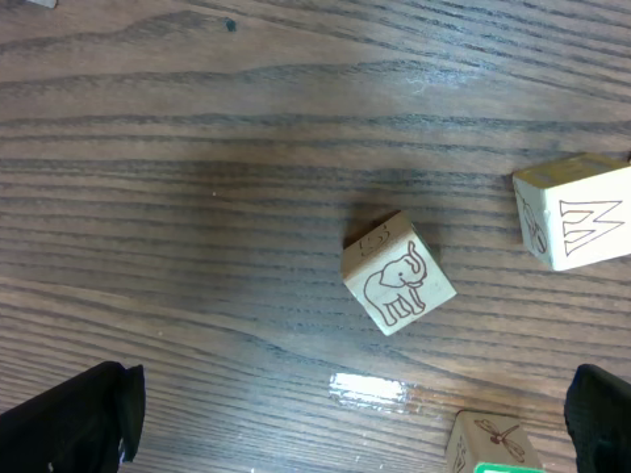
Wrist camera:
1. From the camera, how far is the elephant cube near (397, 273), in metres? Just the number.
0.147
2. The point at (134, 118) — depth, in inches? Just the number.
6.6
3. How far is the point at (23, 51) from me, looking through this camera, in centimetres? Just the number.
16.4
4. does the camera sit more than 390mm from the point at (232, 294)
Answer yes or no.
no
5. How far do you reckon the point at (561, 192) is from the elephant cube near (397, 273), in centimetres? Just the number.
6.0
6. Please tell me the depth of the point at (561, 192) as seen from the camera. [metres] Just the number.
0.135
